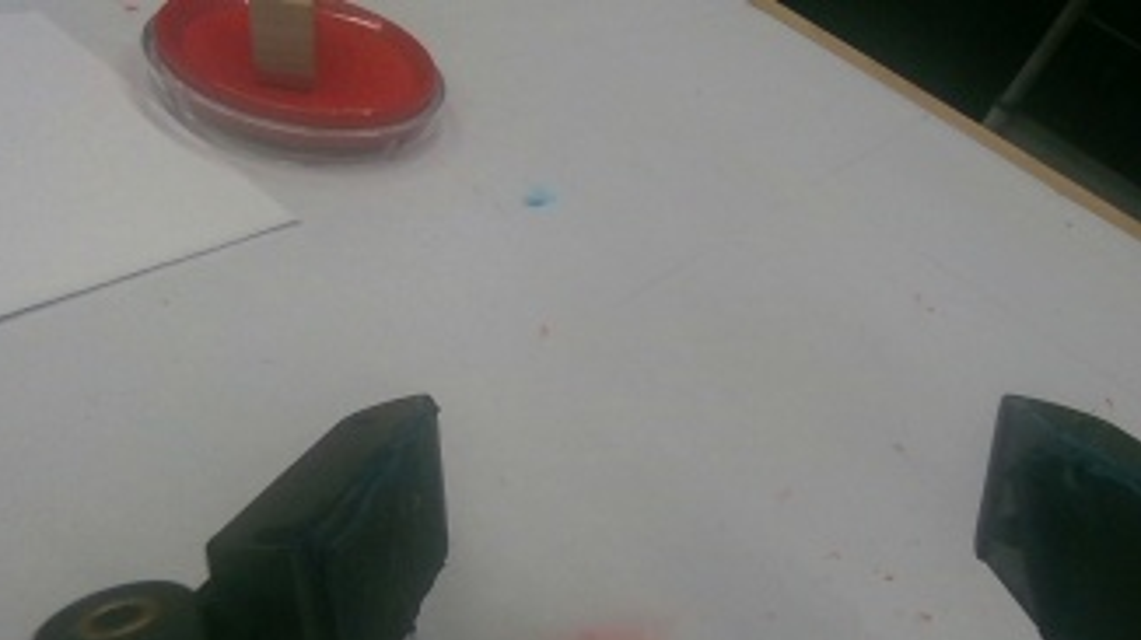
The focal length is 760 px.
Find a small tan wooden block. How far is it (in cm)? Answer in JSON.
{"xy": [274, 50], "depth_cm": 20.1}
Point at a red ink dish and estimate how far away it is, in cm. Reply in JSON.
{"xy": [369, 106], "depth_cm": 21.1}
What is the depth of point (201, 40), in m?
0.210
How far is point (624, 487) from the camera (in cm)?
17.1
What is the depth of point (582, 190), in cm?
24.6
